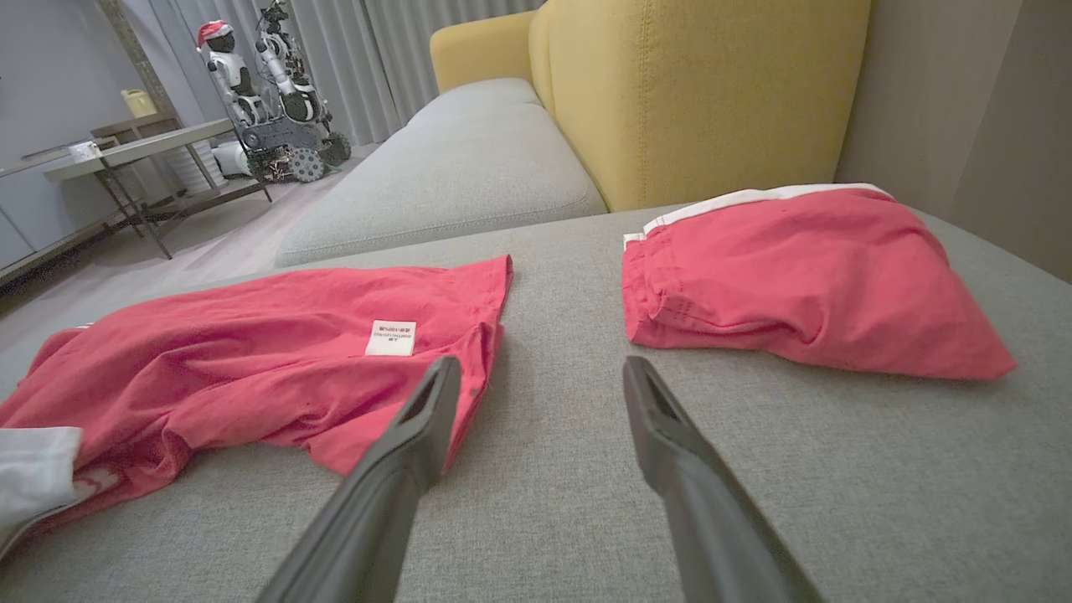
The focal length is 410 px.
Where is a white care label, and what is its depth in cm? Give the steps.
Pixel: (392, 337)
Edge pixels: (370, 337), (413, 339)
Span in pixels = sqrt((413 - 370)^2 + (339 - 337)^2) = 43 px
Real span ≈ 2.8 cm
Distance = focal length * real span / span in pixels = 410 * 2.8 / 43 = 26.7 cm
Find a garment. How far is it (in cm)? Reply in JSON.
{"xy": [791, 270], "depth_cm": 24.0}
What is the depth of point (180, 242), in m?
1.966
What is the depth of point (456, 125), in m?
1.183
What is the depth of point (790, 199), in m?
0.283
